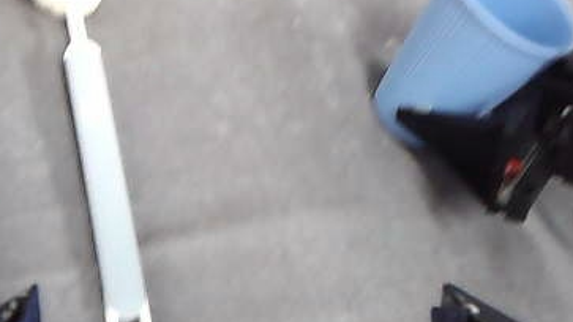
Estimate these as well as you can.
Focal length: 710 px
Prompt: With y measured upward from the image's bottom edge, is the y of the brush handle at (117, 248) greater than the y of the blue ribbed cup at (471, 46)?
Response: no

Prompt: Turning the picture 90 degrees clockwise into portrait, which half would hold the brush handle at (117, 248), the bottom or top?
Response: top

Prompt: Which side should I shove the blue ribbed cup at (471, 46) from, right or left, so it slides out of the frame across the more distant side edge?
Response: right

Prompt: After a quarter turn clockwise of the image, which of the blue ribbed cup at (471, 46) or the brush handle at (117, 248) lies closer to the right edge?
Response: the blue ribbed cup

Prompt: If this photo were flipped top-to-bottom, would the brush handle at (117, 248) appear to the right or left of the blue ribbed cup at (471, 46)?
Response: left

